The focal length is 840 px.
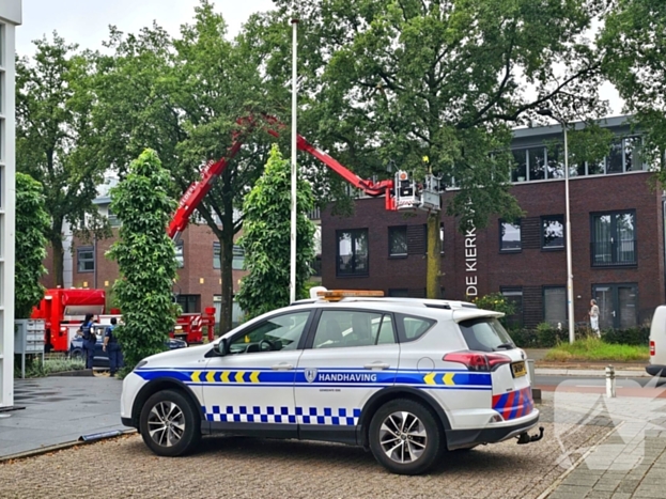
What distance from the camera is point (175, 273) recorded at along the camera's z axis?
20.7 m

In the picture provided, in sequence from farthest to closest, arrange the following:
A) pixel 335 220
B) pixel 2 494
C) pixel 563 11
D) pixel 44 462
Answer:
pixel 335 220 → pixel 563 11 → pixel 44 462 → pixel 2 494

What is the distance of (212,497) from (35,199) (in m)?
15.5

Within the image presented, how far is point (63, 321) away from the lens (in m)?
34.5

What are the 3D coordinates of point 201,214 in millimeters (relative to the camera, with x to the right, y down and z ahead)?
(-5912, -1587, 37982)

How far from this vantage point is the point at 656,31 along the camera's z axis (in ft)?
87.2

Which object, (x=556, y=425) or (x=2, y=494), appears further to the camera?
(x=556, y=425)

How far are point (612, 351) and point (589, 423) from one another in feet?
51.5

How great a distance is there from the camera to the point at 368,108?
103ft

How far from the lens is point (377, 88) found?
101 ft

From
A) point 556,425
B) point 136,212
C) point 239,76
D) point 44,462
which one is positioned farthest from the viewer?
point 239,76

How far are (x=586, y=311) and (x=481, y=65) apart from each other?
14.1 m

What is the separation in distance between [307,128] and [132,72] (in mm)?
9584

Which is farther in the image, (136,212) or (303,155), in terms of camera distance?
(303,155)

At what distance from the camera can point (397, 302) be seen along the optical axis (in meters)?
8.86

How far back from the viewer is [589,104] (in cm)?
3237

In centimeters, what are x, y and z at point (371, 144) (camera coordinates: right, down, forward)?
(144, -392, 3145)

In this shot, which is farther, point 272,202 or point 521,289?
point 521,289

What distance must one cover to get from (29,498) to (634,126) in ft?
85.9

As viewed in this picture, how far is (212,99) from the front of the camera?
35342 mm

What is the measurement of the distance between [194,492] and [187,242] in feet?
153

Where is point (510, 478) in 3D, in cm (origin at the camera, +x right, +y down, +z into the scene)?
(172, 222, 813)

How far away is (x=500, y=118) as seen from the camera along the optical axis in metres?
32.6
